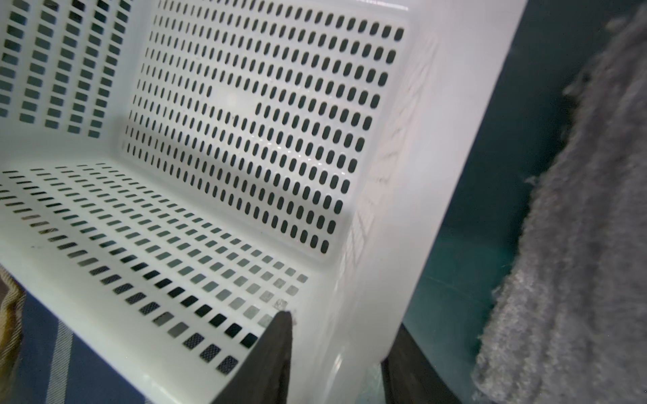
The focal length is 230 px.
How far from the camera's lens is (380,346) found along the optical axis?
0.07 metres

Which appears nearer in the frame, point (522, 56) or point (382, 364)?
point (382, 364)

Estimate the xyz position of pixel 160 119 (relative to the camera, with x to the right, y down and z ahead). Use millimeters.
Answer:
(-164, -76, 227)

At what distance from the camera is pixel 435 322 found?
163 mm

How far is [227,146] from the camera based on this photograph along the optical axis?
0.684 feet

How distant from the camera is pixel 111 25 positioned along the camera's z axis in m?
0.21

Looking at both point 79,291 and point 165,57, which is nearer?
point 79,291

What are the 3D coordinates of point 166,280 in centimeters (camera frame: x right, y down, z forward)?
(-9.8, 4.7, 14.0)

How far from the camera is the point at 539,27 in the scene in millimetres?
148

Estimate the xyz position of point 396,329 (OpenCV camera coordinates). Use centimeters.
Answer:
(2.1, 3.5, 6.6)

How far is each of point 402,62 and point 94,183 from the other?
27.2 cm

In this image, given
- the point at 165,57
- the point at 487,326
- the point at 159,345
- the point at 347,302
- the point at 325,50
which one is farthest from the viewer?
the point at 165,57

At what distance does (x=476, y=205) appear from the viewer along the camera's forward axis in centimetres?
15.7

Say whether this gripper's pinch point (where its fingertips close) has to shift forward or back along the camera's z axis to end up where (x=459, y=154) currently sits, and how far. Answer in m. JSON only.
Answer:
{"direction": "back", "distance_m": 0.031}

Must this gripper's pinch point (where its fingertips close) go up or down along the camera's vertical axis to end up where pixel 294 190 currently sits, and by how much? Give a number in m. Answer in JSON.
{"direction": "up", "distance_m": 0.059}

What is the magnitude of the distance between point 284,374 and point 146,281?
4.26 inches

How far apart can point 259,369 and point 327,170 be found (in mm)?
138

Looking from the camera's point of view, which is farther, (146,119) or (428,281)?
(146,119)

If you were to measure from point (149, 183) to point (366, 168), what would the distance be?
0.701 ft

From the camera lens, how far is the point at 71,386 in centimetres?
27.7

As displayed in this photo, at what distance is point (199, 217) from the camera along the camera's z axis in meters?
0.20

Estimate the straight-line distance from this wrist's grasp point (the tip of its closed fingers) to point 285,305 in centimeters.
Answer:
5.7

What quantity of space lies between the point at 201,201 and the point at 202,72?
114mm

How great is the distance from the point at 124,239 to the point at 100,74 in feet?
0.55

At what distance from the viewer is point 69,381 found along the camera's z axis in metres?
0.28

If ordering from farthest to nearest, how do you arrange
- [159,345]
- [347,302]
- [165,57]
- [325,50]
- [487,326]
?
[165,57] > [325,50] > [487,326] > [159,345] > [347,302]

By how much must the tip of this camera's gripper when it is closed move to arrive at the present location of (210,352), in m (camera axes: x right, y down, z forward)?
(-0.059, 0.017, 0.014)
